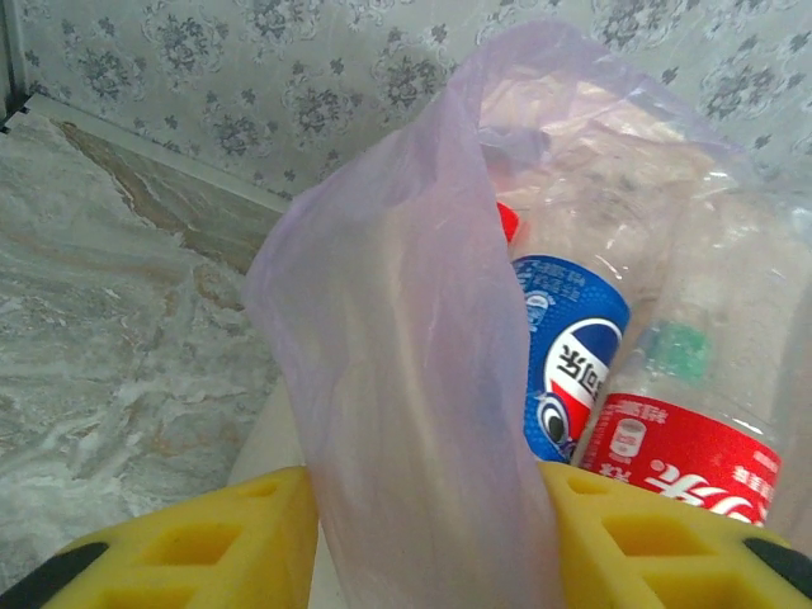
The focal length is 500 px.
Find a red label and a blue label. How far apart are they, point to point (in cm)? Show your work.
Red label: at (685, 458), depth ≈ 16.3 cm
Blue label: at (577, 368), depth ≈ 19.0 cm
Offset in the image plane ≈ 3.8 cm
Depth offset = 19.0 - 16.3 = 2.7 cm
Total distance = √(offset in the image plane² + depth offset²) = √(3.8² + 2.7²) = 4.7 cm
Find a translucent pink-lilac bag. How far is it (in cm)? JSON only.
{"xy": [406, 319], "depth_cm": 8.9}
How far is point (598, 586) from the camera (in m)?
0.057
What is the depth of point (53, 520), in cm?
28.9
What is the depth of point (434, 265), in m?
0.093
